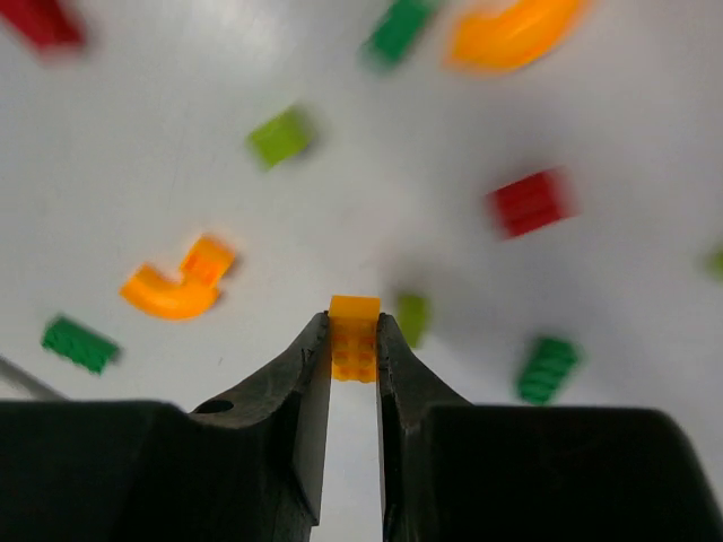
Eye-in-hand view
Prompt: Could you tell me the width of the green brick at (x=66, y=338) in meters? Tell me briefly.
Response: Edge to edge, the green brick at (x=66, y=338) spans 0.017 m.

